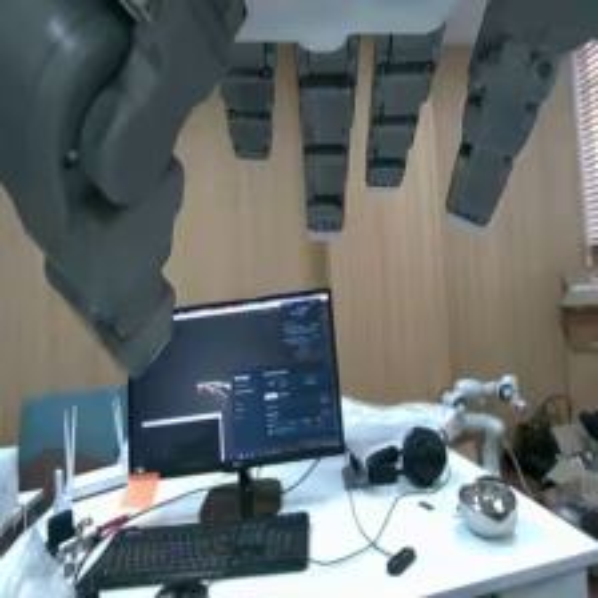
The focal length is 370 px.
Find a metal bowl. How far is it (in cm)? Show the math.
Pixel: (489, 508)
Opposite edges: (465, 520), (513, 496)
Apparent size = sqrt((513 - 465)^2 + (520 - 496)^2) = 54 px
Physical size ≈ 10.6 cm
Distance = focal length * physical size / apparent size = 370 * 10.6 / 54 = 72.6 cm
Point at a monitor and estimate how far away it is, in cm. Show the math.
Pixel: (238, 385)
Opposite edges: (131, 396), (338, 377)
Apparent size = sqrt((338 - 131)^2 + (396 - 377)^2) = 208 px
Physical size ≈ 54.5 cm
Distance = focal length * physical size / apparent size = 370 * 54.5 / 208 = 96.9 cm
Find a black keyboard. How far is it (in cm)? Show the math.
Pixel: (134, 556)
Opposite edges: (97, 561), (307, 541)
Apparent size = sqrt((307 - 97)^2 + (561 - 541)^2) = 211 px
Physical size ≈ 44.3 cm
Distance = focal length * physical size / apparent size = 370 * 44.3 / 211 = 77.7 cm
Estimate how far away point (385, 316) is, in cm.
265.1
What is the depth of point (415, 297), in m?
2.68
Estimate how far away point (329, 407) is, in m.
0.96
